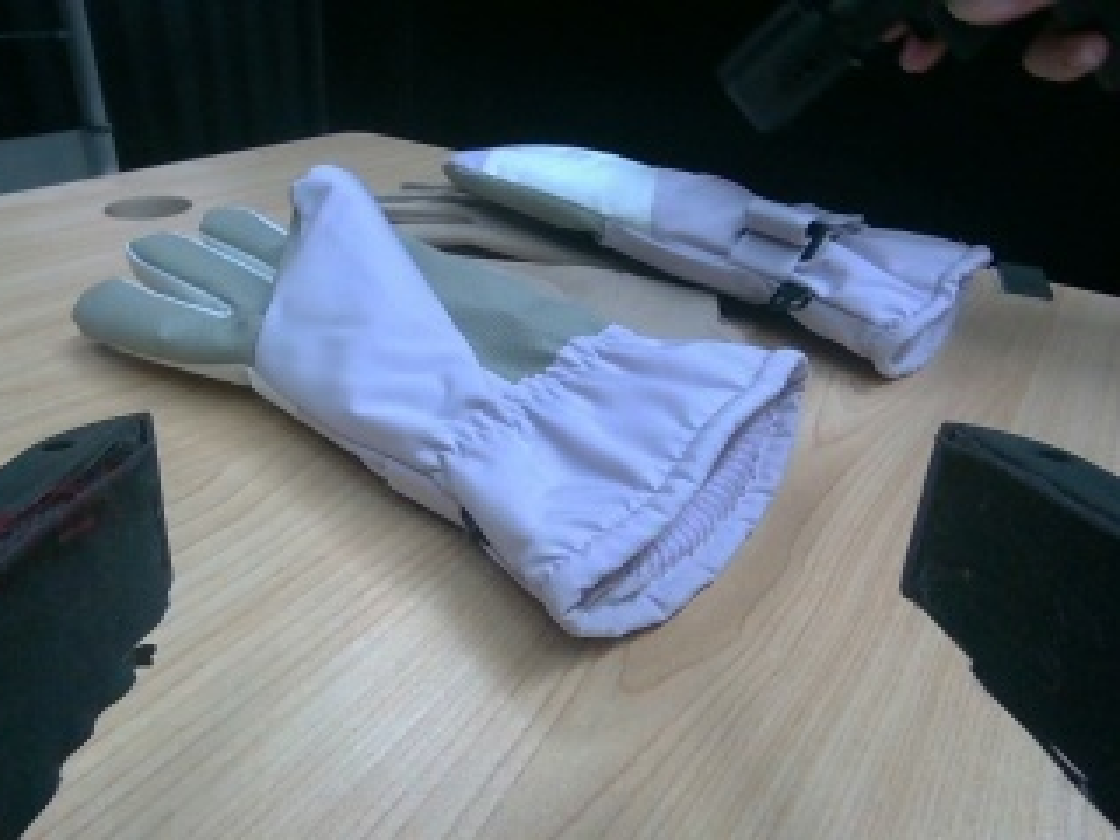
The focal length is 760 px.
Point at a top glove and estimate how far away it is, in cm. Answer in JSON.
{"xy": [866, 281], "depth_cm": 28.9}
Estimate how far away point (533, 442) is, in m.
0.19
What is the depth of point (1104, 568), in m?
0.07
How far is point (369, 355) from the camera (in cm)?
21.3
